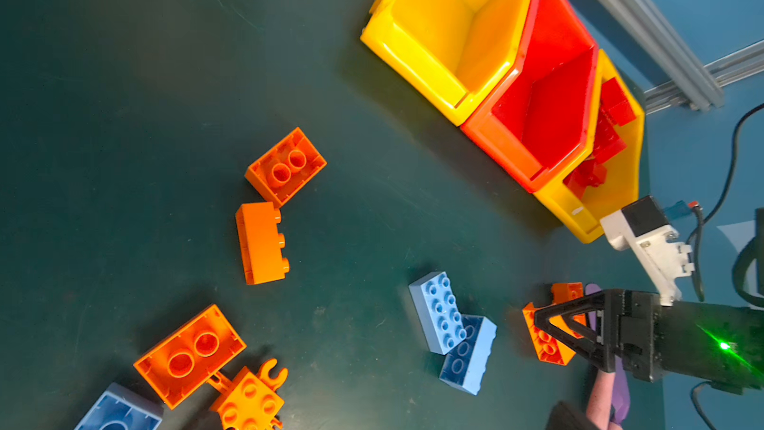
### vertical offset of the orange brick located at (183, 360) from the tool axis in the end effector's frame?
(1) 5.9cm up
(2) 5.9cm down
2

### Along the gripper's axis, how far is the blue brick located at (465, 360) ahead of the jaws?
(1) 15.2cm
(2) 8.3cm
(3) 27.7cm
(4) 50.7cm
1

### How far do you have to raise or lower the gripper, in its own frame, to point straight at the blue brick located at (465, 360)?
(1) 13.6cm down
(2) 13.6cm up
1

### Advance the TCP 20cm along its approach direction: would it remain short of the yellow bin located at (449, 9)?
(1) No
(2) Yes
2

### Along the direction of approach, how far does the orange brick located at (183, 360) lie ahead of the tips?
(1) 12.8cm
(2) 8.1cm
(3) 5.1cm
2

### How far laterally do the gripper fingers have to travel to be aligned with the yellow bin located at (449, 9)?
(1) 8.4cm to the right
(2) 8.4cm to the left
1

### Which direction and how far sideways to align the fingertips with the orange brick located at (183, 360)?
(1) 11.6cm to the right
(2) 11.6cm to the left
2

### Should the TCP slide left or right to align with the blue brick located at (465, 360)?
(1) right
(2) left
1

